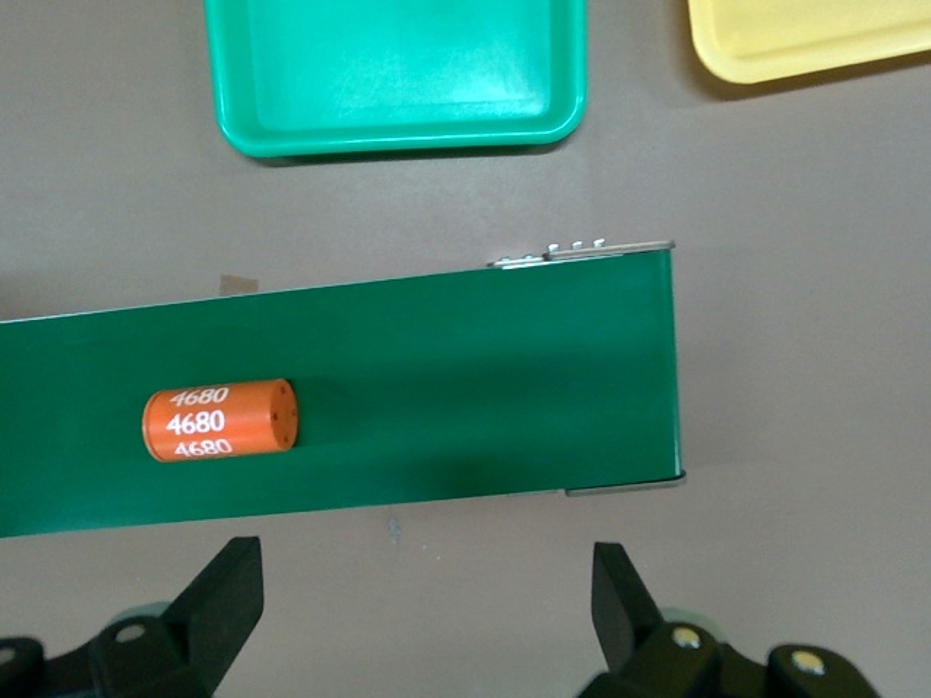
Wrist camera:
[request] Find the distance between the yellow tray at (748,39) and the camera.
[reply] Approx. 0.384 m
[request] What's the horizontal offset of the yellow tray at (748,39) from the tool tip in this view?
[reply] Right by 0.206 m
[request] From where the fingers are now, what move reaches the green tray at (322,76)? Give all three directions.
[reply] Left by 0.091 m, up by 0.227 m, forward by 0.263 m
